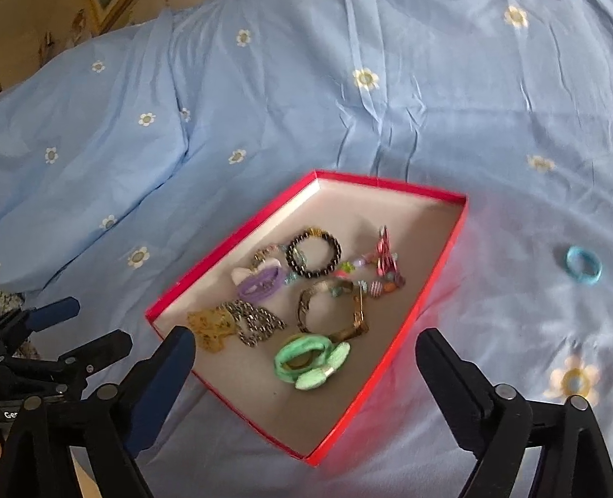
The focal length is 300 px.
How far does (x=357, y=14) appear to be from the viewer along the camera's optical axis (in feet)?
1.399

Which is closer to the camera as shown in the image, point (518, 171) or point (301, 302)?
point (301, 302)

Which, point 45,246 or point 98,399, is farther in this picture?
point 45,246

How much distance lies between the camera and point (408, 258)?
26.7 centimetres

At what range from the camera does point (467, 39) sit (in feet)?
1.185

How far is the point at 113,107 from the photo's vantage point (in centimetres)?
65.0

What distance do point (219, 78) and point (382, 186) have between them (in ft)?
1.798

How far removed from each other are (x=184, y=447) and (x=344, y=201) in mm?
313

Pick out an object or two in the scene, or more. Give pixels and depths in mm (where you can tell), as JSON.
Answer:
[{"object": "watch", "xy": [336, 314], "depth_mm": 239}, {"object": "purple hair tie", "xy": [261, 286]}, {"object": "black bead bracelet", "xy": [313, 254]}, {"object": "blue ring-shaped hair tie", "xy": [585, 266]}, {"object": "green hair tie", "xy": [311, 361]}, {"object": "chain", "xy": [255, 324]}]

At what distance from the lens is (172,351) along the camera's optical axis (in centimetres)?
8.7

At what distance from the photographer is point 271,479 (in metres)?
0.142

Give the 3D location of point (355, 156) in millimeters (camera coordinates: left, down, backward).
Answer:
(-80, -151, -472)

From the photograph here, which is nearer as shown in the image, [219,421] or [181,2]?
[219,421]

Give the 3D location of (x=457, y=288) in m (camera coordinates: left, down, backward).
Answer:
(-0.125, 0.033, -0.224)

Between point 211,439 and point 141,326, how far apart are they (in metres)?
0.185

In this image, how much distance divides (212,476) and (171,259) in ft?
1.069

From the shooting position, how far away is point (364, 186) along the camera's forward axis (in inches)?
14.14

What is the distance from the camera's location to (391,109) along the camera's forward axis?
1.486 feet
